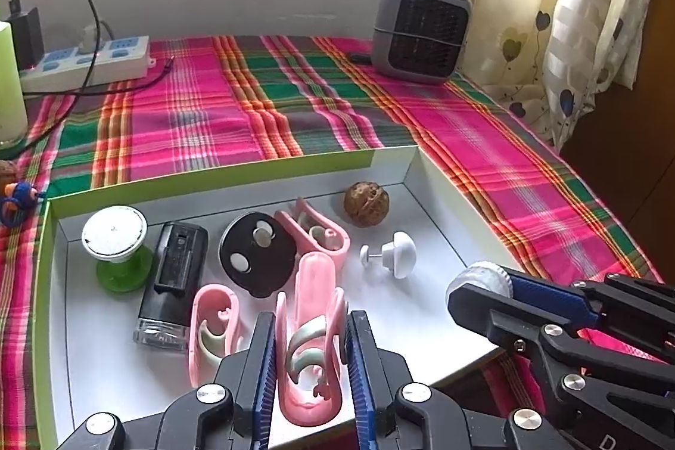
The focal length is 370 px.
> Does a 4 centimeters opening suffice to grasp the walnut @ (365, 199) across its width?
yes
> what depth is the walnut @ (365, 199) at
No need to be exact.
22 centimeters
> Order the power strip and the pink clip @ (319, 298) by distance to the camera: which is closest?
the pink clip
